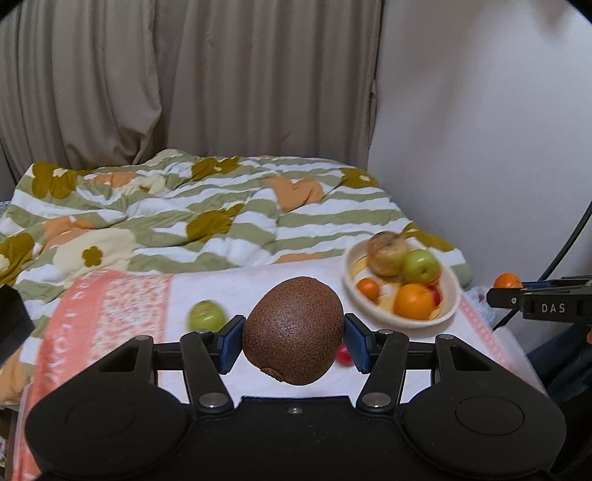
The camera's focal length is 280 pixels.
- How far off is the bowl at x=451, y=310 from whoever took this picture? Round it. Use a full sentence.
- The distance between the lens and the bowl at x=451, y=310 is 0.34 m.
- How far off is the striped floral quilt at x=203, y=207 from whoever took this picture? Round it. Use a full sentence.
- The distance between the lens and the striped floral quilt at x=203, y=207 is 0.89 m.
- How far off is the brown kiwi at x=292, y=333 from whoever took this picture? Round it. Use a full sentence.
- The distance between the lens and the brown kiwi at x=292, y=333 is 0.12 m.
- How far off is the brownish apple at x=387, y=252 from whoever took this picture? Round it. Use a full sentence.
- The distance between the lens and the brownish apple at x=387, y=252 is 0.40 m.
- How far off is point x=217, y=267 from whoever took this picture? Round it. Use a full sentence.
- The distance between the lens and point x=217, y=267 is 0.63 m.
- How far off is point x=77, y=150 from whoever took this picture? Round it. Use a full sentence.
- The distance between the lens and point x=77, y=150 is 0.98 m.
